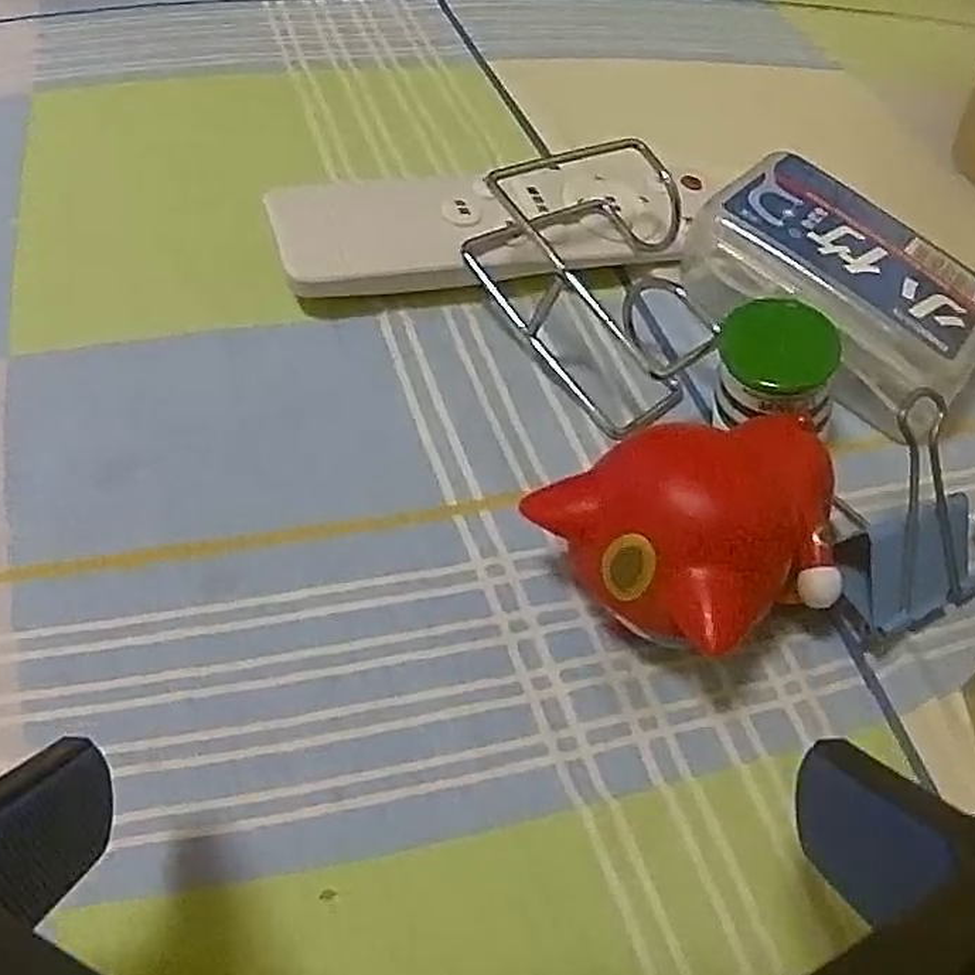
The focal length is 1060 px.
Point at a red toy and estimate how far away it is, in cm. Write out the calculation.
Location: (694, 528)
Edges: (649, 426), (744, 636)
Span in the image = sqrt((744 - 649)^2 + (636 - 426)^2) = 230 px
Actual span ≈ 4.6 cm
Depth = focal length * actual span / span in the image = 1060 * 4.6 / 230 = 21.2 cm
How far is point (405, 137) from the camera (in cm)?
34.3
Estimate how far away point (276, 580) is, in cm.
22.0
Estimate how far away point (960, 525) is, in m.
0.230
